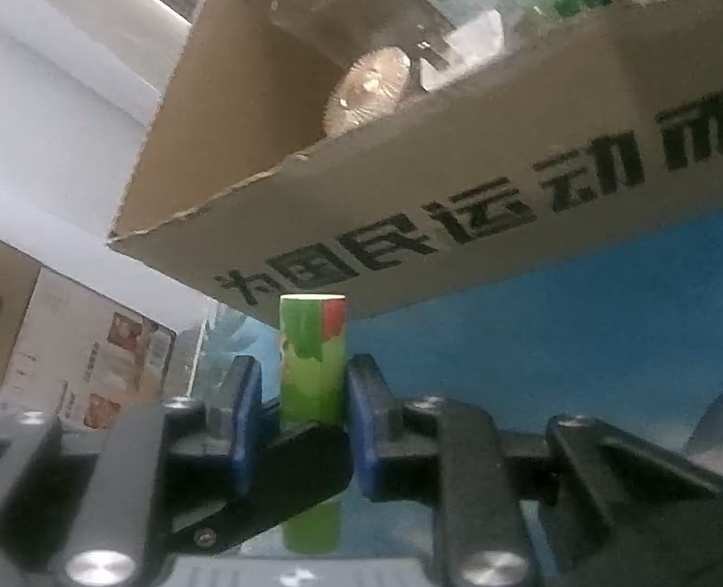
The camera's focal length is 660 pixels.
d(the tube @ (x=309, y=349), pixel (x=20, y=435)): 6.7 cm.
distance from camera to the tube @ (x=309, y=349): 13.8 cm.
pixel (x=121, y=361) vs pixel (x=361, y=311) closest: Pixel (x=361, y=311).
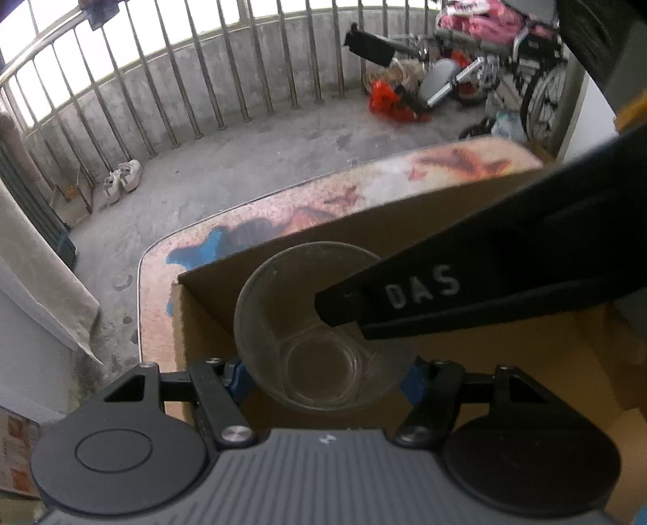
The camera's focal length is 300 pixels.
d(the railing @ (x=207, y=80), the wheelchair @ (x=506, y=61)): 148.4 cm.
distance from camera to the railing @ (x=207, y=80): 132.7 cm.
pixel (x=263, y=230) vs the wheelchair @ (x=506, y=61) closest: Pixel (x=263, y=230).
